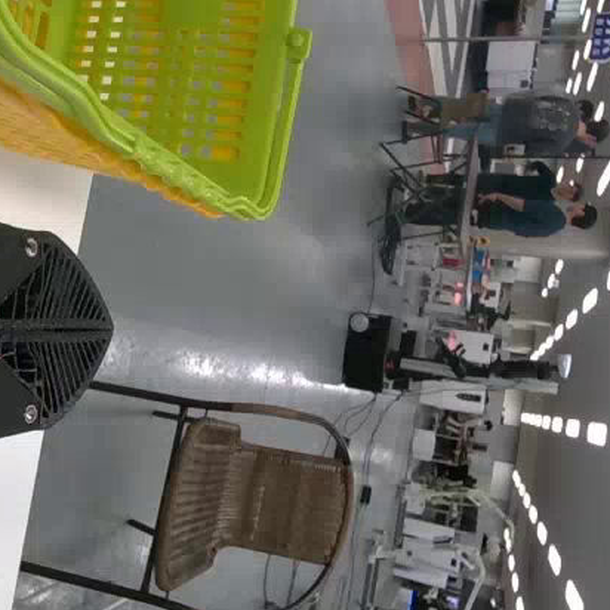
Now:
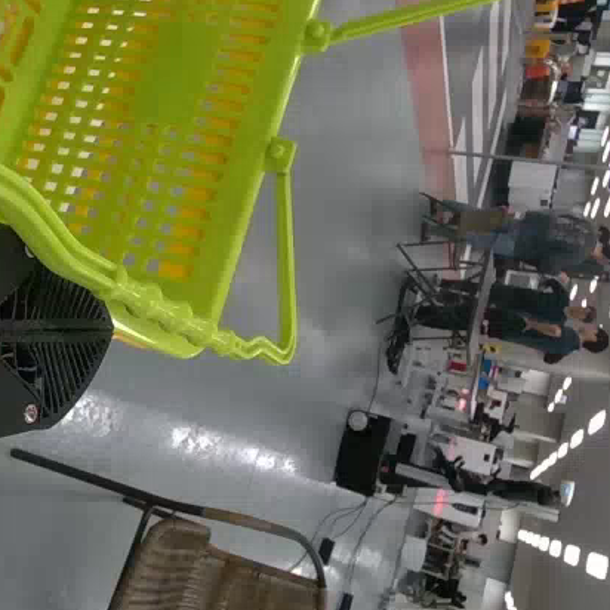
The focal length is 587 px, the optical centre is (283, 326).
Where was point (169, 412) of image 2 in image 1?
[185, 329]
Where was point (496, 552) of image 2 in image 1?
[501, 437]
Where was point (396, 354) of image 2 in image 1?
[389, 255]
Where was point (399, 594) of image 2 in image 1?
[413, 483]
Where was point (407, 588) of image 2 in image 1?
[421, 478]
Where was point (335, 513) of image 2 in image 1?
[347, 411]
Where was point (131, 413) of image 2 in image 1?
[149, 331]
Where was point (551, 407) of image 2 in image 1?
[545, 293]
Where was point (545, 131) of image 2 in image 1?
[521, 5]
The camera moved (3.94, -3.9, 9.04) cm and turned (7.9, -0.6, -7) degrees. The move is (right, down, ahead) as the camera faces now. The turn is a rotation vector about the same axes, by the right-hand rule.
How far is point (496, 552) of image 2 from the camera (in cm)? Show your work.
Same point in image 1: (501, 437)
Lens distortion: small
Corrected for the turn = (501, 437) rotated by (-7.9, 0.6, 7) degrees = (496, 552)
Parallax in x = 496 - 496 = 0 px, too small to triangulate
Estimated depth ≈ 787.6 cm
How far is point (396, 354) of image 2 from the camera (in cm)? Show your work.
Same point in image 1: (389, 255)
Lens distortion: small
Corrected for the turn = (389, 255) rotated by (-7.9, 0.6, 7) degrees = (398, 350)
Parallax in y = 350 - 354 = -4 px, too small to triangulate
Estimated depth ≈ 528.0 cm
